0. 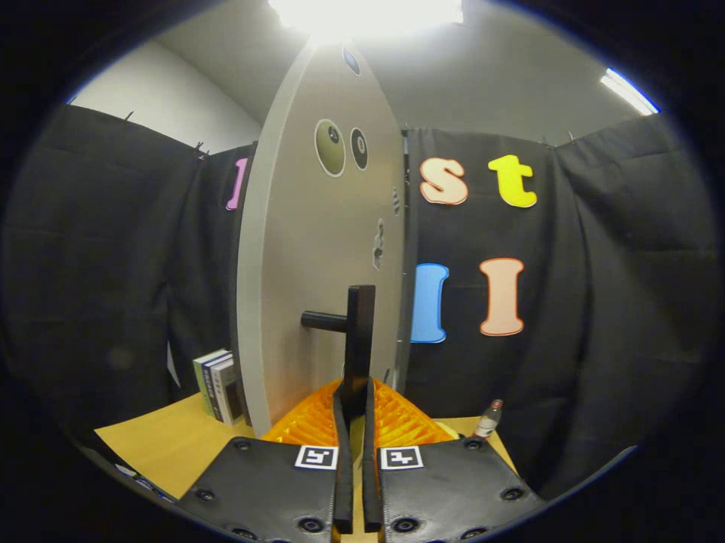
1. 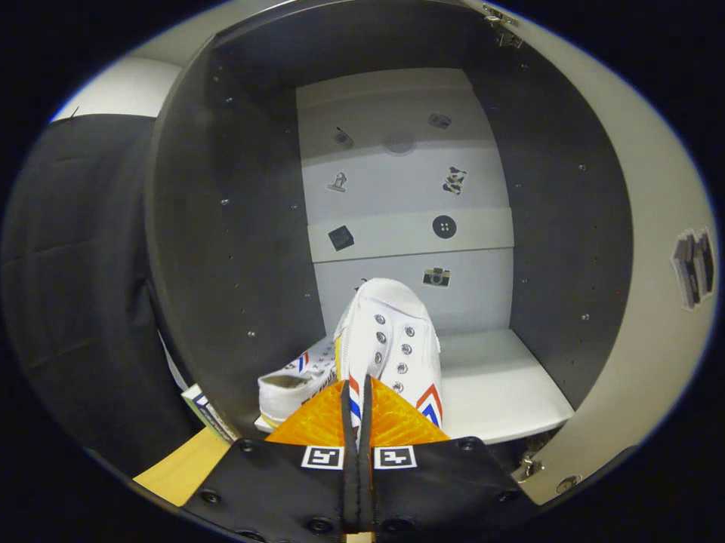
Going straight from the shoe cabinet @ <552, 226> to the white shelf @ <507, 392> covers 22.4 cm.
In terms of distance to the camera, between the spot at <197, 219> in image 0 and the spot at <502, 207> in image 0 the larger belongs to the spot at <197, 219> in image 0.
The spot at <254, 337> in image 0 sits 9.5 cm from the camera.
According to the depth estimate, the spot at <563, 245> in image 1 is 20.3 cm from the camera.
